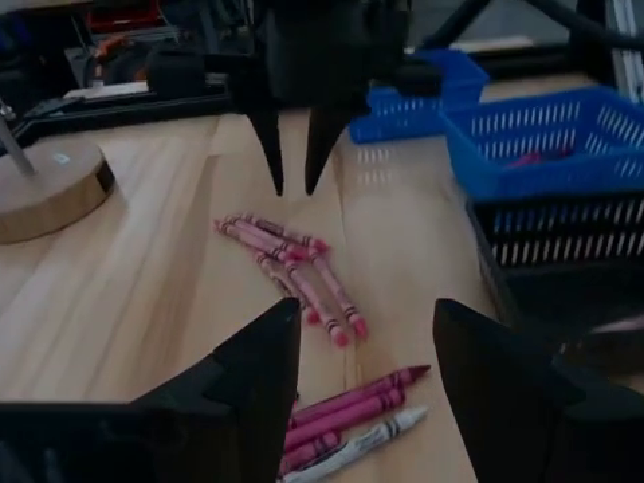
Between the surface at (65, 344) and the surface at (35, 248), which is nearer the lens?
the surface at (65, 344)
Determine whether the surface at (30, 154) is positioned at a distance of less than 100 centimetres from the camera.
yes
Which one is less deep in the scene, the surface at (451, 420) or the surface at (266, 379)?
the surface at (266, 379)
Depth of the surface at (44, 161) from the viewer, in centimetres?
44.1 centimetres
Estimate the distance that separates the surface at (250, 460) and the surface at (30, 154). (Unit: centimetres)
50.6 centimetres
What depth does the camera see the surface at (250, 460) at, in centimetres?
6.3 centimetres
